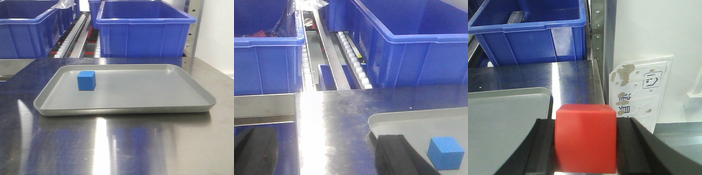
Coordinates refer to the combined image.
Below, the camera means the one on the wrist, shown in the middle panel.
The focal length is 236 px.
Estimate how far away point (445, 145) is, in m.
0.36
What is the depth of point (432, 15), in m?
0.93
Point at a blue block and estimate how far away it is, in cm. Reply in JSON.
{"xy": [446, 153], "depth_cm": 34.4}
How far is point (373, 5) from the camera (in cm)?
95.7
